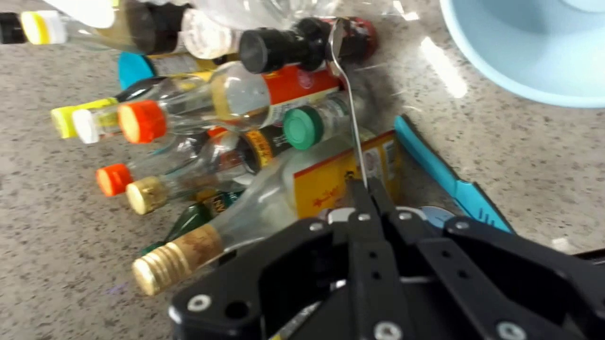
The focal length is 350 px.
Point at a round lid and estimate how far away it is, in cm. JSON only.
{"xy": [303, 124], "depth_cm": 32.7}
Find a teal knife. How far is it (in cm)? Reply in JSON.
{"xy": [465, 191], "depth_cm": 35.7}
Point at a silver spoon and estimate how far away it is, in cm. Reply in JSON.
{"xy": [337, 32], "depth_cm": 32.0}
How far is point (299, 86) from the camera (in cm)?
35.0
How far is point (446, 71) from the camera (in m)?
0.338
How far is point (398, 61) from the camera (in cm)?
36.6
